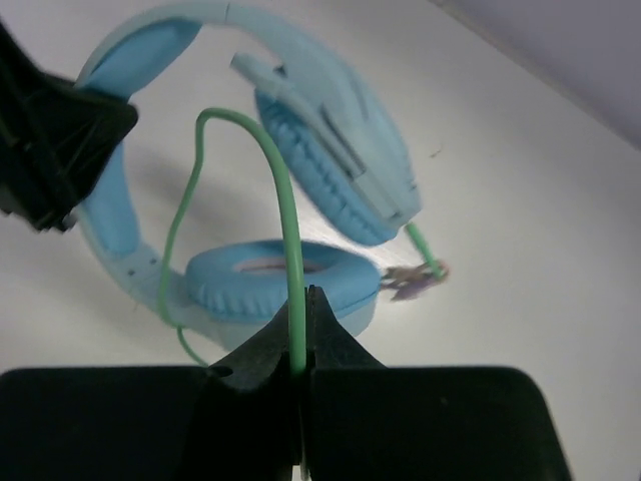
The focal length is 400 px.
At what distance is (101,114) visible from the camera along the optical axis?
219mm

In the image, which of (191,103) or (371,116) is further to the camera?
(191,103)

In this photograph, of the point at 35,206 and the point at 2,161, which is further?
the point at 35,206

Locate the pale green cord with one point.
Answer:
(285,190)

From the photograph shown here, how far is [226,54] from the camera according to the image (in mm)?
446

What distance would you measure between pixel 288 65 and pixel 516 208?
43.1 centimetres

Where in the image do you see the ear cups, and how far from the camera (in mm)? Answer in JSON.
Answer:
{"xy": [341, 291], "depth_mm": 227}

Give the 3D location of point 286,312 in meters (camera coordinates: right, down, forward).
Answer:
(-0.010, 0.020, 0.115)

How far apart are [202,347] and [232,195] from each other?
162 millimetres

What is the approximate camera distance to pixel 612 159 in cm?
57.0

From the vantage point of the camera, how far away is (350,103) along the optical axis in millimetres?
185

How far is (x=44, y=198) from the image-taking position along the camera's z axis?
190 mm

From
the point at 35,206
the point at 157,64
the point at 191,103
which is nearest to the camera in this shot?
the point at 35,206

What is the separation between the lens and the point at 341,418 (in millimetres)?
31

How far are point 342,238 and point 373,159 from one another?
26.4 centimetres

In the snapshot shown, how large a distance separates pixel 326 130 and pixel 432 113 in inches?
14.22

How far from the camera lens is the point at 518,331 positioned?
1.637 feet

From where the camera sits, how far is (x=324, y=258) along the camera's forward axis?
0.25 m

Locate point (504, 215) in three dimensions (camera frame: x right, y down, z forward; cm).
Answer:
(23.6, -3.6, 51.2)
